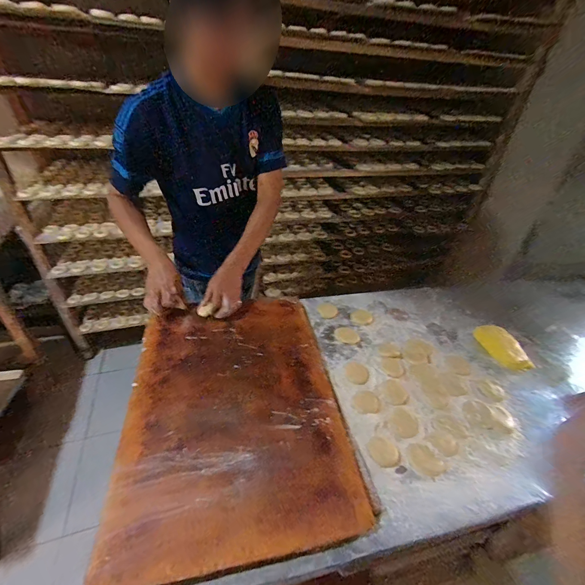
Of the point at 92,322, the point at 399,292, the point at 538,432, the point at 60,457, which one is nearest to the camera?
the point at 538,432

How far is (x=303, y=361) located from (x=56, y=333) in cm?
170.9

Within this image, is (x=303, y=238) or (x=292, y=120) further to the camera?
(x=303, y=238)

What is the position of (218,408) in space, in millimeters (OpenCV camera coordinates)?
(-155, 242, 637)

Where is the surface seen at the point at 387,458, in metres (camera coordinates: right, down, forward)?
(0.184, 0.322, 0.591)

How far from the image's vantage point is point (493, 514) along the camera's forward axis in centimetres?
51.7

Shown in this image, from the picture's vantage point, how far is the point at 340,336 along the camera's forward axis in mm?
853

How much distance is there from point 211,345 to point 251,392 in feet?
0.60

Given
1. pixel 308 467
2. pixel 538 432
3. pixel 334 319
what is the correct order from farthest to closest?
pixel 334 319 → pixel 538 432 → pixel 308 467

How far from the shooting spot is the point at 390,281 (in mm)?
2108

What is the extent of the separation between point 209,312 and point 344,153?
4.102 ft

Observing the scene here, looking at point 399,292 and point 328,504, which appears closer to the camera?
point 328,504

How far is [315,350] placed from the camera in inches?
31.02

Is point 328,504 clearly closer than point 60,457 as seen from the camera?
Yes

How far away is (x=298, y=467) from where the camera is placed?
55.7 cm

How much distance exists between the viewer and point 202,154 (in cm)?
89.7

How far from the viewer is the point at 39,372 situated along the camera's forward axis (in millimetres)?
1598

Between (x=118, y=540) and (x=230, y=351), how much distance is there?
1.288 ft

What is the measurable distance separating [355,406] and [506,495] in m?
0.30

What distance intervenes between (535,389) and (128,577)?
89.2 centimetres

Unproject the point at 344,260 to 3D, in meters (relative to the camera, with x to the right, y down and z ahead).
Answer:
(0.348, -0.210, 2.030)

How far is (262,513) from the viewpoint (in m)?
0.49

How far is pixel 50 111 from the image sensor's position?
1250 mm
